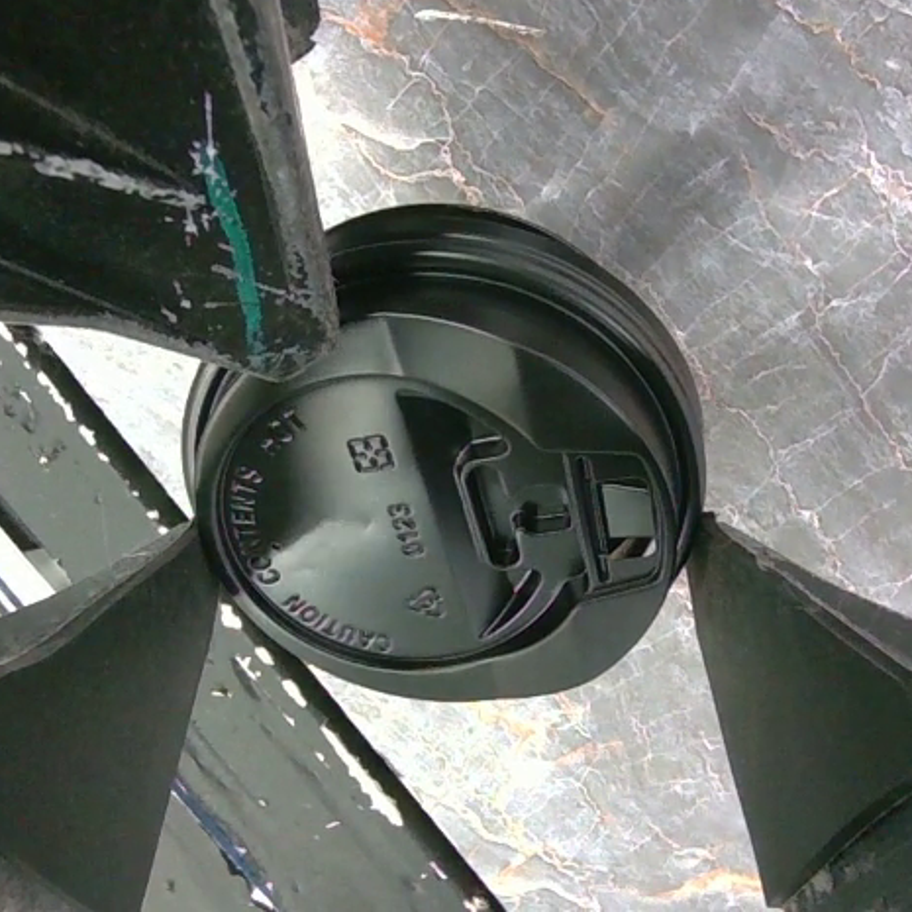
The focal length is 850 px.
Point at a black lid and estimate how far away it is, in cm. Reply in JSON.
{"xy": [450, 485], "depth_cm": 13.1}
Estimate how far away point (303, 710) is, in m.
0.289
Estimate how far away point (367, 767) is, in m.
0.294
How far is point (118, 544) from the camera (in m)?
0.278
